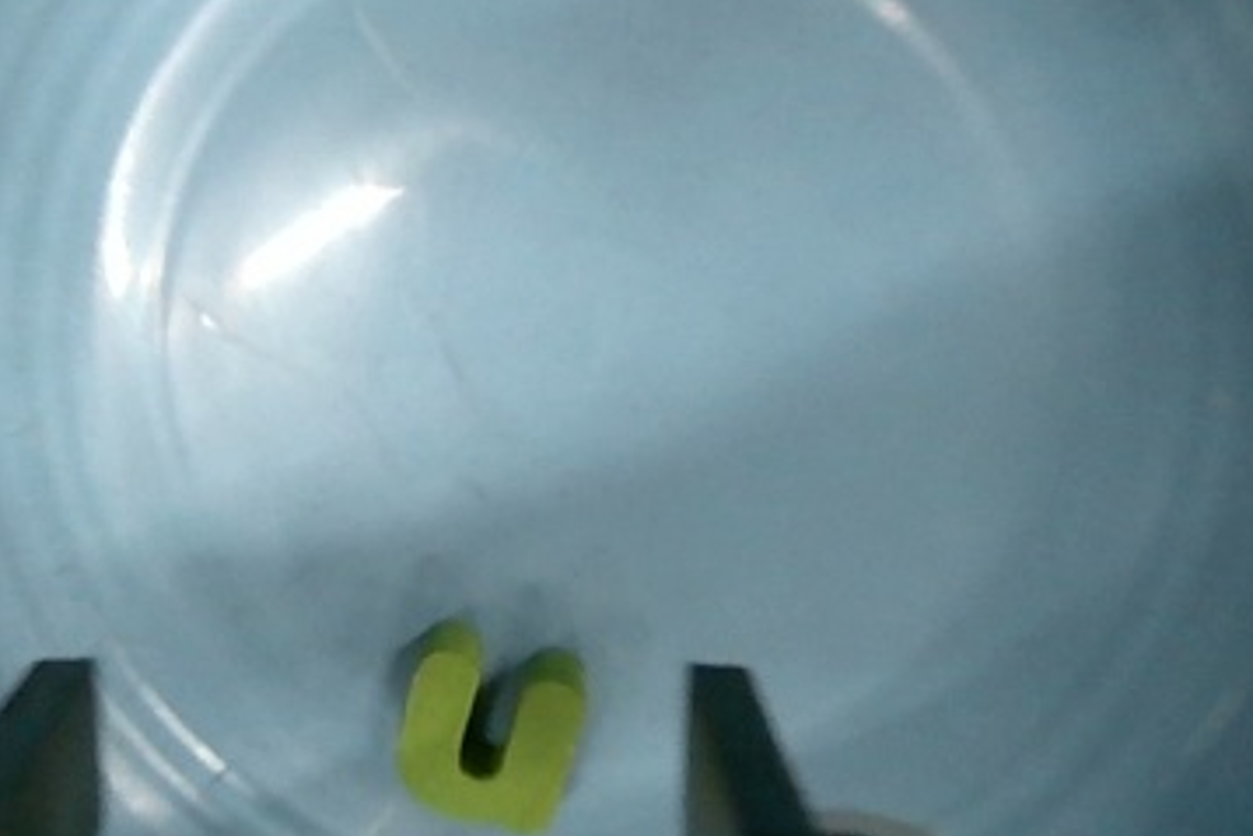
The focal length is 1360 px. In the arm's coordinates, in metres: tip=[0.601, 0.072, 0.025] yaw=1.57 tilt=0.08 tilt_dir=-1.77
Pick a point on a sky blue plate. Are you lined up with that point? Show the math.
Sky blue plate: pixel (743, 103)
Where the gripper would land: (406, 710)
Error right in the image ≈ 0.045 m
Error up in the image ≈ 0.080 m
Image right, in the arm's axes = (cos(yaw), sin(yaw)) = (cos(1.57), sin(1.57)) = (0.001, 1.000)
Image up, in the arm's axes = (-sin(yaw), cos(yaw)) = (-1.000, 0.001)
Move = error right × image right + error up × image up = 0.045 × (0.001, 1.000) + 0.080 × (-1.000, 0.001) = (-0.080, 0.045) m
New position = tip + move = (0.601, 0.072) + (-0.080, 0.045) = (0.521, 0.117) m
Length of the move = √((-0.080)² + 0.045²) = 0.092 m
Lined up (within 0.02 m)? 0.092 ≥ 0.02, so no
